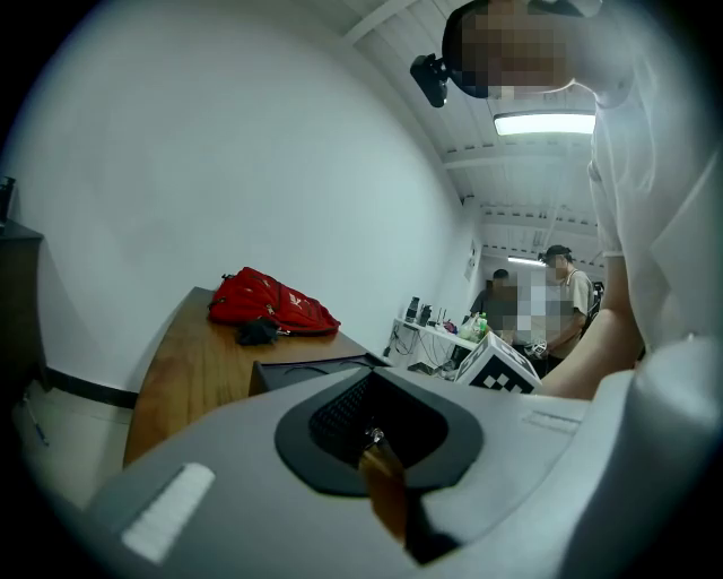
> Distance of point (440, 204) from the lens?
Looks like 183.1 cm.
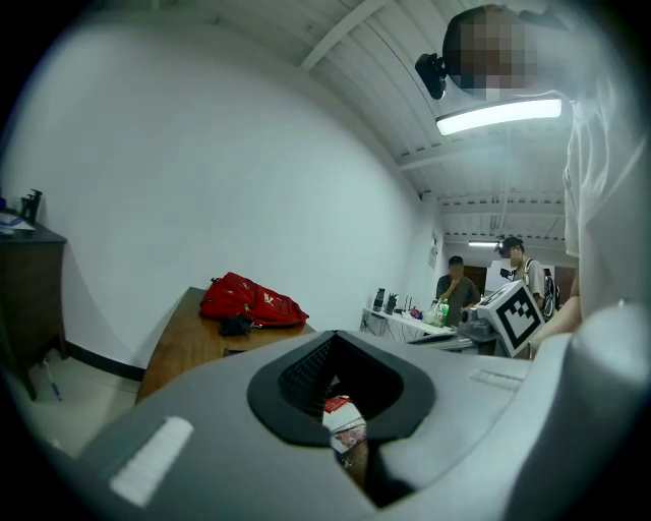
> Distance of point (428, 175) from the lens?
Looks like 199.0 cm.
